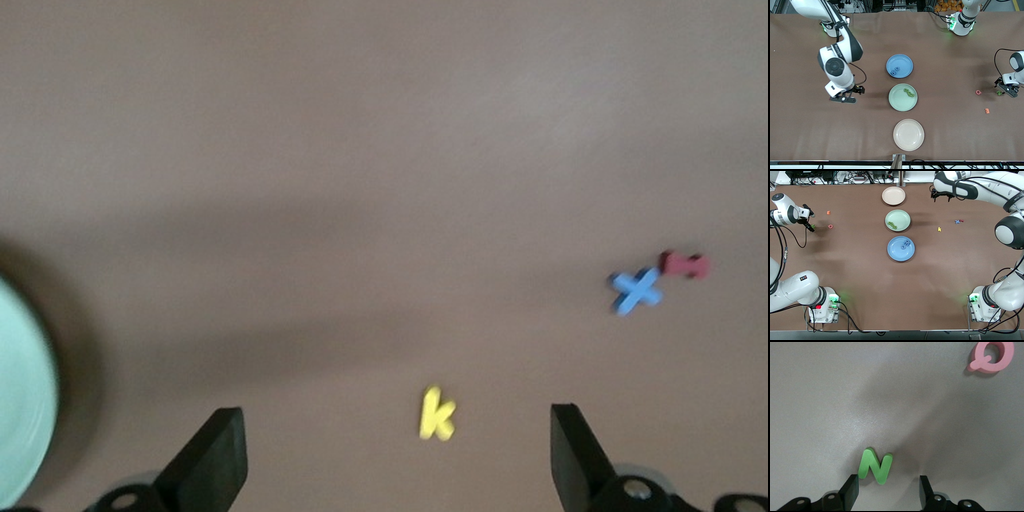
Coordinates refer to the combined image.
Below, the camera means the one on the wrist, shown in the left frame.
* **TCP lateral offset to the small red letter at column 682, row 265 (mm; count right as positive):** +191
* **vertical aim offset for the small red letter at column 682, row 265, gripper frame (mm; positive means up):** +6
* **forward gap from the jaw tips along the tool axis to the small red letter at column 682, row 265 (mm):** 208
